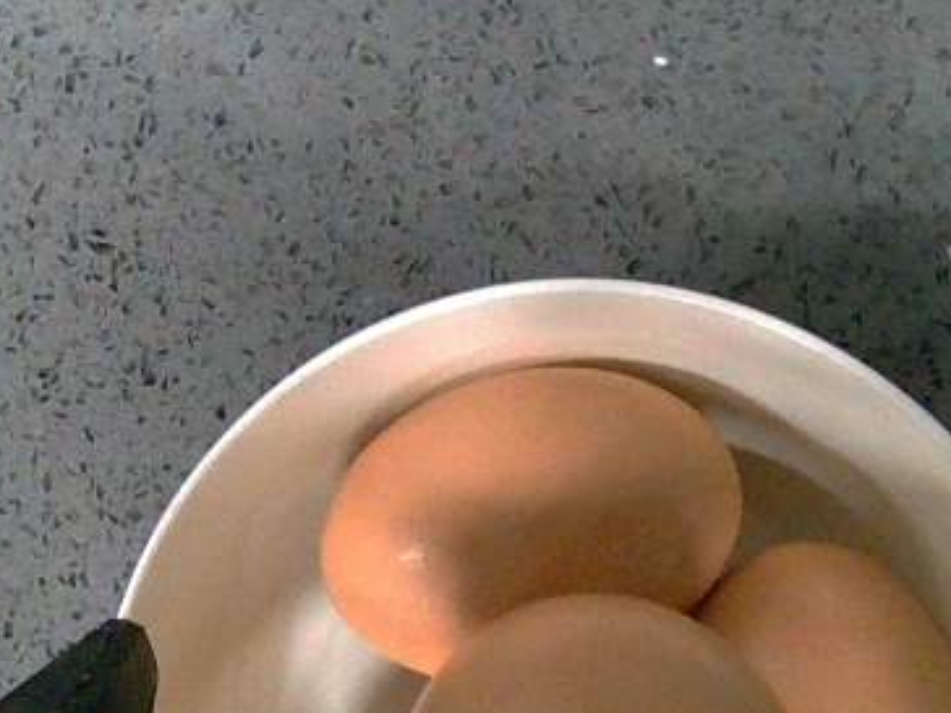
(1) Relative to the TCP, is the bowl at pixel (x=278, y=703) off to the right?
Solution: no
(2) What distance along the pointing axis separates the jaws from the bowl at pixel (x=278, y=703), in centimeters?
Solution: 3.6
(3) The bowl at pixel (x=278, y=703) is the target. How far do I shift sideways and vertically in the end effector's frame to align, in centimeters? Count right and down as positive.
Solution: [-3.7, 4.2]
